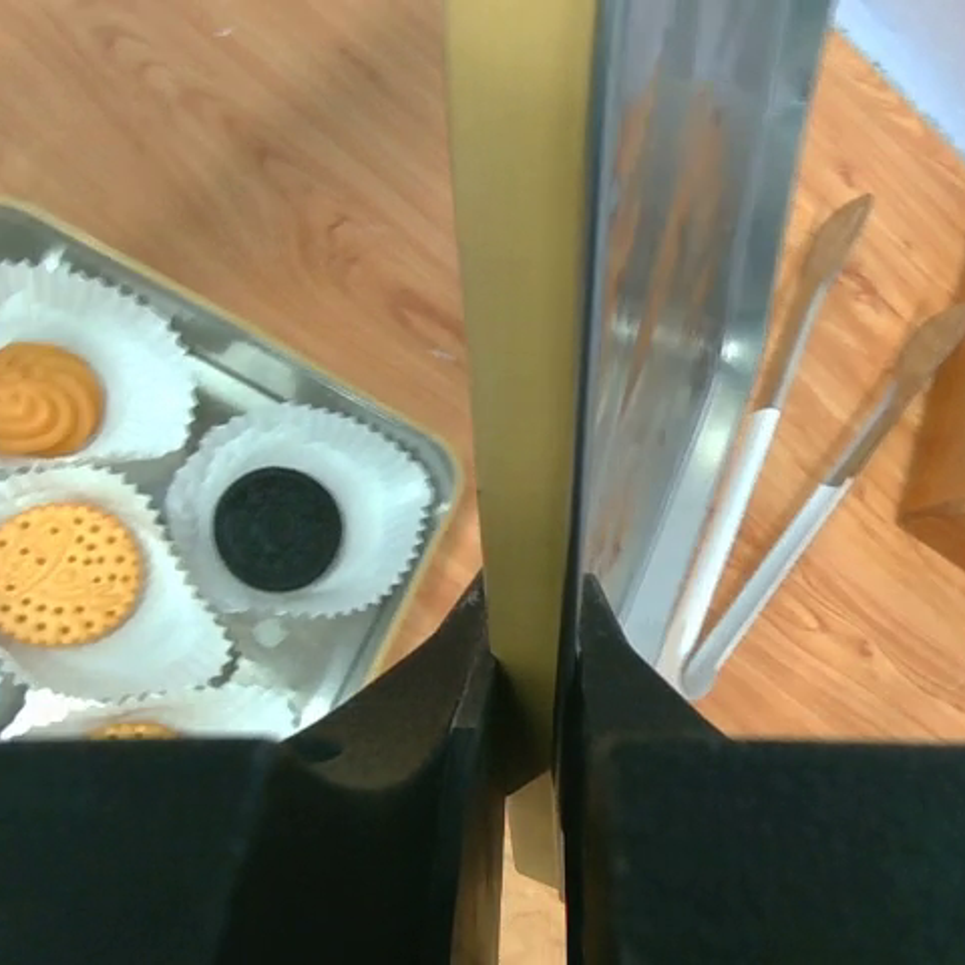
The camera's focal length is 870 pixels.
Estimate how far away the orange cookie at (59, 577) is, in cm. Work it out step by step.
Physical size ≈ 4.7 cm
Endpoints: (59, 503), (59, 646)
Size in the image = 646 - 503 = 143 px
Distance from the camera = focal length * physical size / size in the image = 870 * 4.7 / 143 = 28.6 cm
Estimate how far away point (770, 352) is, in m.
0.457
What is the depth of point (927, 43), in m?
0.538
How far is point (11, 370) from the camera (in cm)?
29.0
